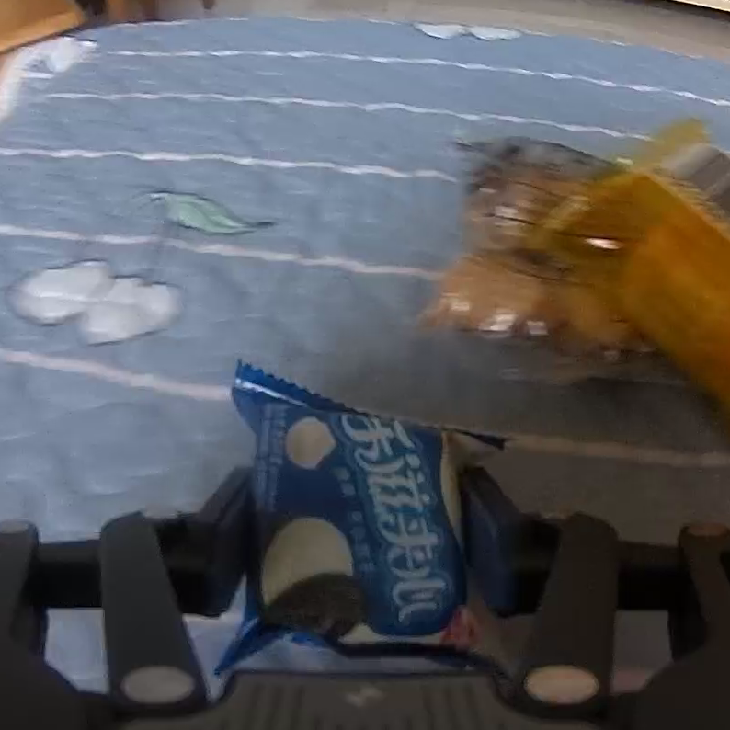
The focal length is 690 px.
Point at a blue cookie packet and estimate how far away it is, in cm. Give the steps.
Location: (358, 556)
Edge pixels: (256, 517), (459, 528)
Size in the image = sqrt((459 - 256)^2 + (528 - 517)^2) = 203 px
Physical size: about 3.6 cm
Distance from the camera = focal length * physical size / size in the image = 690 * 3.6 / 203 = 12.2 cm
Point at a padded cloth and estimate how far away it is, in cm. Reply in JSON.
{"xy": [245, 187], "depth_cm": 27.5}
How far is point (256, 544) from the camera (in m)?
0.117
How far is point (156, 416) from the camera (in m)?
0.188
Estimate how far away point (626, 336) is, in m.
0.175
